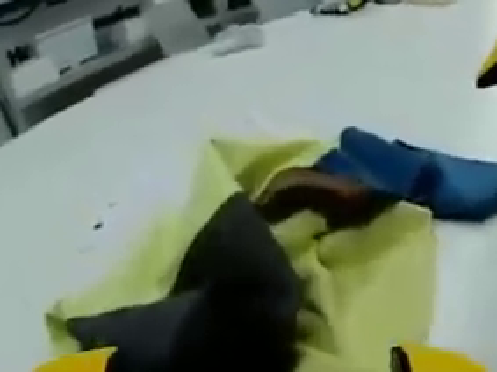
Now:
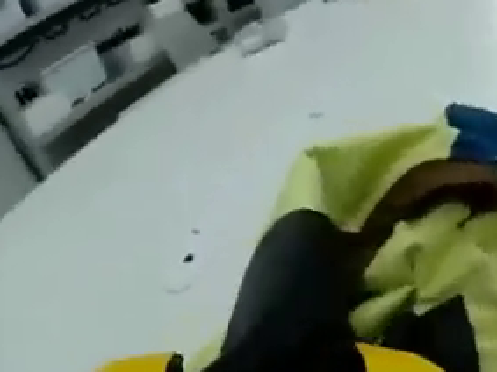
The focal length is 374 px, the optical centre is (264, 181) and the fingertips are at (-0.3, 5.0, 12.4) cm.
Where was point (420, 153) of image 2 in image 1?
[295, 160]
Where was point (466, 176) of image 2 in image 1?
[320, 186]
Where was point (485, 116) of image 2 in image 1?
[376, 142]
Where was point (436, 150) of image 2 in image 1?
[307, 159]
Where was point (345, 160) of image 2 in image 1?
[240, 157]
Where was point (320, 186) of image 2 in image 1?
[216, 177]
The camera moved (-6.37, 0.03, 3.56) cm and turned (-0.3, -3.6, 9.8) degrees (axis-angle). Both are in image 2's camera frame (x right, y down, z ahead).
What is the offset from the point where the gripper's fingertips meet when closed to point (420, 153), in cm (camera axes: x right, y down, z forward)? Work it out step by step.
In image 1: (295, 160)
Lens distortion: too large to triangulate
Depth ≈ 21.4 cm
Right of the camera ≈ 9.6 cm
Down from the camera ≈ -1.7 cm
From the fingertips = (right, down, depth) - fingertips = (9.6, -1.7, 21.4) - (-0.3, 5.0, 12.4) = (9.9, -6.7, 9.0) cm
Between the fingers? no
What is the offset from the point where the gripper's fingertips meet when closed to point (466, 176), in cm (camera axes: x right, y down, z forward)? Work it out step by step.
In image 1: (320, 186)
Lens distortion: too large to triangulate
Depth ≈ 19.1 cm
Right of the camera ≈ 11.5 cm
Down from the camera ≈ -0.3 cm
From the fingertips = (right, down, depth) - fingertips = (11.5, -0.3, 19.1) - (-0.3, 5.0, 12.4) = (11.8, -5.3, 6.7) cm
Between the fingers? no
